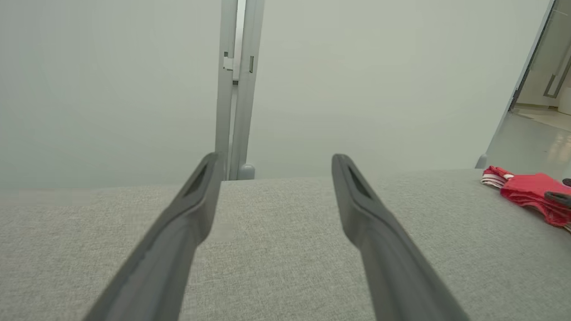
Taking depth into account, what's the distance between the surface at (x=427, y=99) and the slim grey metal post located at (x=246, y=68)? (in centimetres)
approx. 55.4 cm

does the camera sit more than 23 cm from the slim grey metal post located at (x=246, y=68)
yes

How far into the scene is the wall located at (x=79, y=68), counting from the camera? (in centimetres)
approx. 47.2 cm

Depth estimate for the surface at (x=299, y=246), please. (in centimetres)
approx. 25.5 cm

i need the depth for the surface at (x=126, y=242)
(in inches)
approx. 8.9 in

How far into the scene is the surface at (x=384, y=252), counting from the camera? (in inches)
approx. 2.8 in

